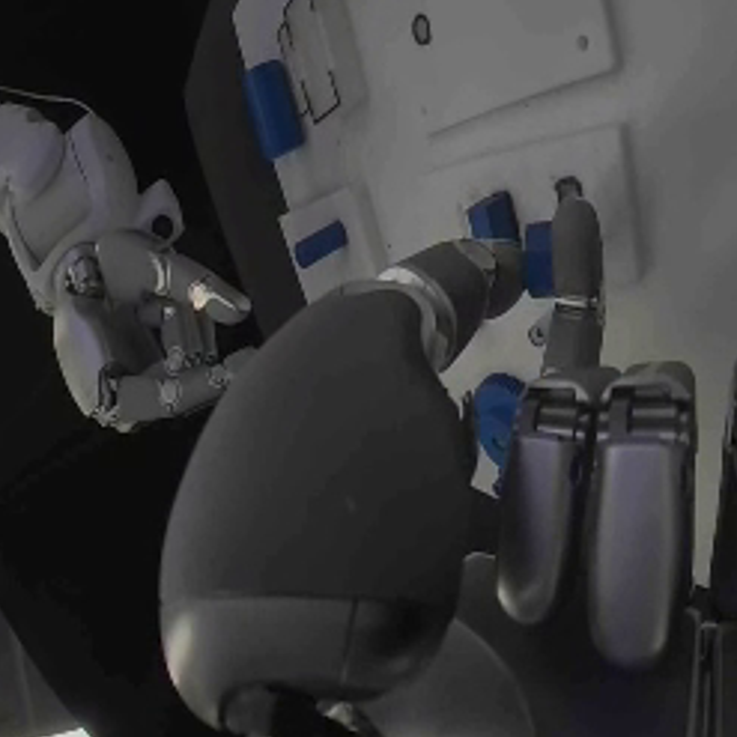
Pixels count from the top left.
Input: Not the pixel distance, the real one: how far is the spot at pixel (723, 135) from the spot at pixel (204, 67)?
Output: 58.2 centimeters
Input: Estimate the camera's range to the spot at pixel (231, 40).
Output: 37.8 centimeters
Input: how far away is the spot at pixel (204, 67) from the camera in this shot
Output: 47.7 centimeters
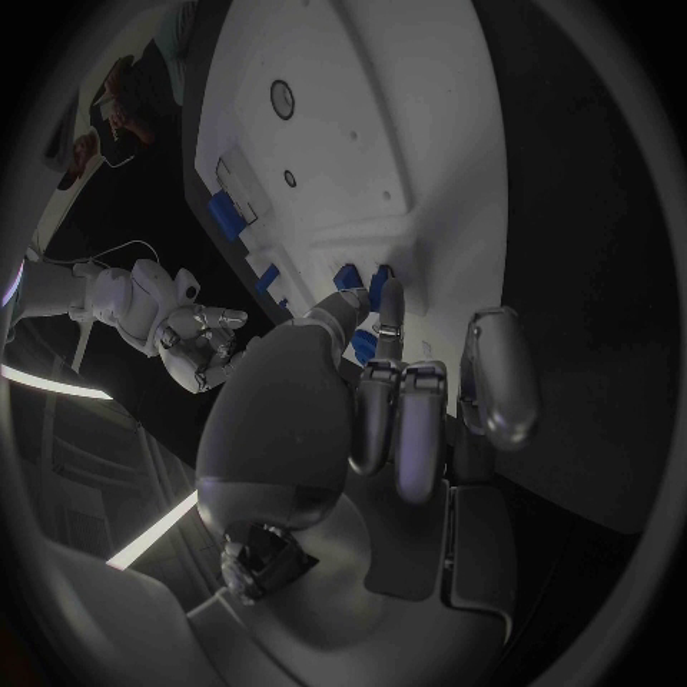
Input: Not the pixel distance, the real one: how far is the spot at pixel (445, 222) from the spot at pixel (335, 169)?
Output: 7.0 centimeters
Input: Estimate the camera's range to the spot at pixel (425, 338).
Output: 17.1 centimeters
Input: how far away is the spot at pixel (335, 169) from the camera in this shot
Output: 10.0 centimeters
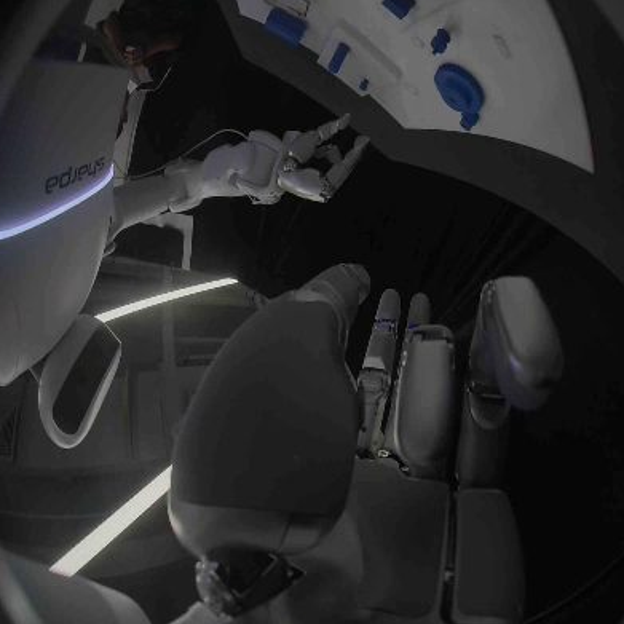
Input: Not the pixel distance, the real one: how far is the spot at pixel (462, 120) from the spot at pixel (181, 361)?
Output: 279.8 centimeters
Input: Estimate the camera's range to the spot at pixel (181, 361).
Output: 228.8 centimeters
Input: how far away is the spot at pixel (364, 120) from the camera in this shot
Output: 51.0 centimeters
